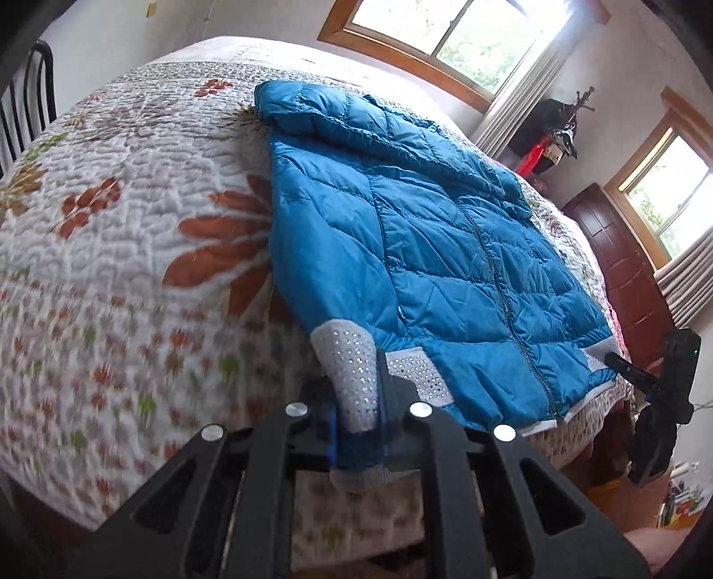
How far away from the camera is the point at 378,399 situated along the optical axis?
0.087 meters

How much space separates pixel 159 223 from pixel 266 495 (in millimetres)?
205

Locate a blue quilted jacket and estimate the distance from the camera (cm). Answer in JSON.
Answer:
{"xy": [445, 232], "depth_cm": 24.6}

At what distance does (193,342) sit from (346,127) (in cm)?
26.0

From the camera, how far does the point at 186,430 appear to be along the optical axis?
11.0 centimetres

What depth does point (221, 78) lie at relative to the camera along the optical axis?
34.9 centimetres

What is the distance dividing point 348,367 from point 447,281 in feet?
0.488

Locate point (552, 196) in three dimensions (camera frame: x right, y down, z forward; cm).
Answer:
(200.7, -99.8, 216.9)

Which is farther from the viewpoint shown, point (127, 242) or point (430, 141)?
point (430, 141)

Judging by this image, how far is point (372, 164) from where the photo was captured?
27.7 cm

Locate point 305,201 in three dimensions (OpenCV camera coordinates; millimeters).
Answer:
(-35, -61, 175)

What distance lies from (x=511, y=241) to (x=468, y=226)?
0.075m

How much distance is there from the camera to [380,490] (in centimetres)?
12.9

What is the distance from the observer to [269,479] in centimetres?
5.0

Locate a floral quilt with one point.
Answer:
(111, 222)

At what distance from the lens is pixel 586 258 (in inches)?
25.40

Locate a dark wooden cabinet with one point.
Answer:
(624, 276)

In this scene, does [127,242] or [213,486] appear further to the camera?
[127,242]

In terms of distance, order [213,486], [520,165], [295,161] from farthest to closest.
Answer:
[520,165] → [295,161] → [213,486]

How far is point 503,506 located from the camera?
4.5 centimetres

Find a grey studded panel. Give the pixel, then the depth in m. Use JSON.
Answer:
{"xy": [343, 356], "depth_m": 0.098}
